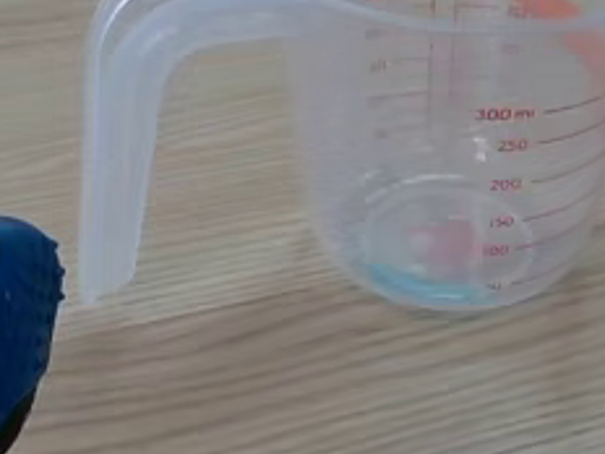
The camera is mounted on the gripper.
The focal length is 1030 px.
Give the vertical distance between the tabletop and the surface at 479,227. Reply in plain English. Its height is 3.1 cm.
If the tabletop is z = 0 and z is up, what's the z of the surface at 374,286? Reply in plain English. Its height is 0.0 cm.
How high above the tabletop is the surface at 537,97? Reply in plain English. Its height is 6.9 cm.
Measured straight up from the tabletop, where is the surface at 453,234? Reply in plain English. Its height is 2.8 cm.
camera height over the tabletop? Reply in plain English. The camera is at 17.2 cm.
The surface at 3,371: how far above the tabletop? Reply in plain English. Its height is 10.0 cm.
